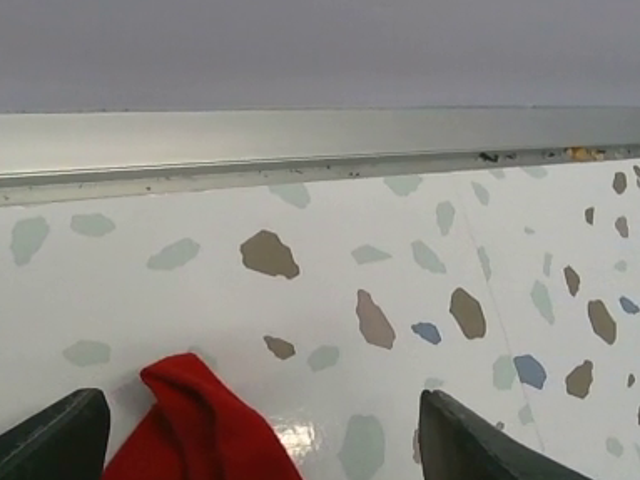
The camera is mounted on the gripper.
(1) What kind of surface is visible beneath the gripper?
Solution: The surface is white with a terrazzo-like pattern of brown, blue and pale green patches.
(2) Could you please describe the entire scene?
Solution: Two dark gripper fingers enter the view from the bottom, with a folded red fabric item lying between them. The glossy white surface bears scattered brown, blue and pale green patches. Beyond it, a silver-coloured strip with some debris along its lower edge runs beneath a plain greyish-lavender area.
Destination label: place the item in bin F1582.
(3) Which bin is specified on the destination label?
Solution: The specified bin is F1582.
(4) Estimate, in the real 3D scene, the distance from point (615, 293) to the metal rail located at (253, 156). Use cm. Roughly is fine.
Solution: 17 centimetres
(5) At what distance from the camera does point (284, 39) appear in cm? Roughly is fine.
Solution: 21 centimetres
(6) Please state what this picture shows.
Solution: The picture shows a piece of red fabric between two dark gripper fingers on a speckled white surface, with a metallic strip running along the far edge.
